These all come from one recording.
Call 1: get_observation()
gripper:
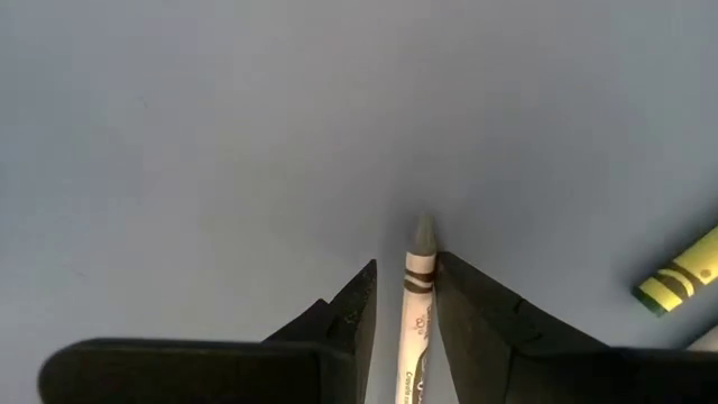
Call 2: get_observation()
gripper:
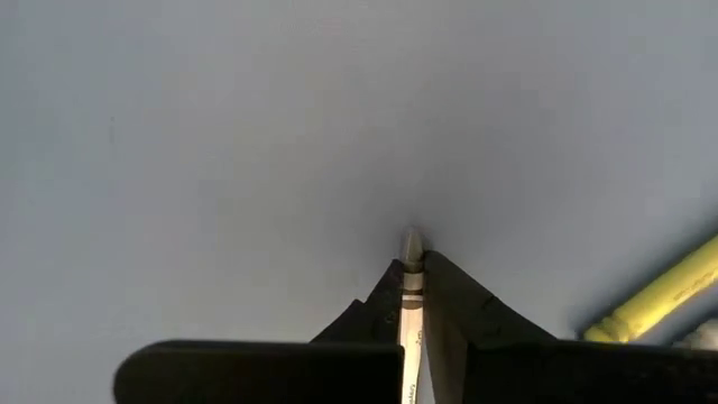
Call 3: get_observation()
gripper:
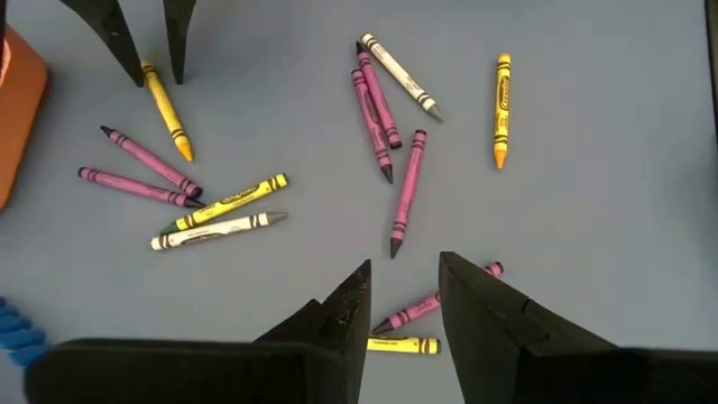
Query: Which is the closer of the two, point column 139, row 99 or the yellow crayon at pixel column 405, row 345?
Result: the yellow crayon at pixel column 405, row 345
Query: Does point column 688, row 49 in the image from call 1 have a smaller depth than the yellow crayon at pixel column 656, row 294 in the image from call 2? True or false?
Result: true
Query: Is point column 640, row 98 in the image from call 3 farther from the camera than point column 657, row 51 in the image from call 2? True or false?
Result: true
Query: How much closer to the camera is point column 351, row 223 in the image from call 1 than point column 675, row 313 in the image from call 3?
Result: 119 mm
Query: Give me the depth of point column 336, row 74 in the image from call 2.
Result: 99 mm
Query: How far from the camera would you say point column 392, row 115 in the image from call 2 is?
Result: 101 mm
